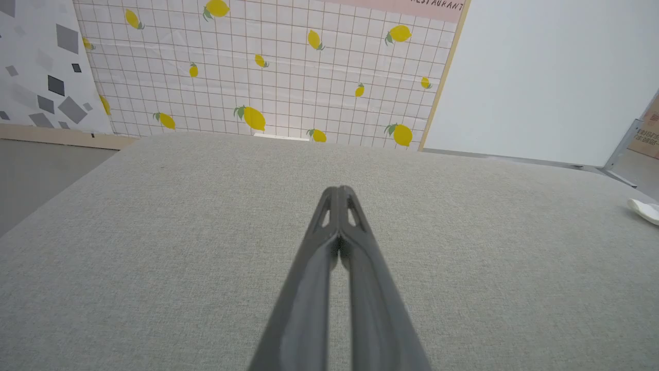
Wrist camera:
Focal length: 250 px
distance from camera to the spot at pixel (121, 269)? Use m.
~0.227 m
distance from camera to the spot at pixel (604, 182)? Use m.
~0.518 m
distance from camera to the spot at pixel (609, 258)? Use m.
~0.300 m
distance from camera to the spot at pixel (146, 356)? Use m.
~0.177 m
